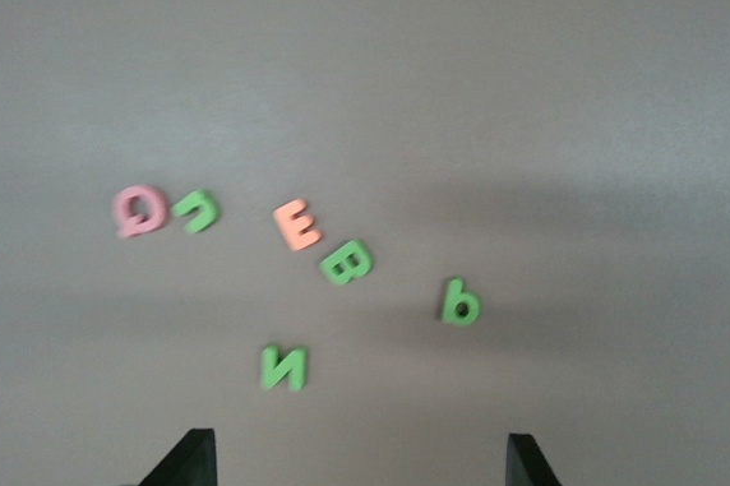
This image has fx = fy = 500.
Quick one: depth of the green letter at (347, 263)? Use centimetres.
The depth is 34.7 centimetres.
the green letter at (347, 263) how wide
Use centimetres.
roughly 2.3 centimetres
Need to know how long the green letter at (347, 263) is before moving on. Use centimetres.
It's 3.3 centimetres long.
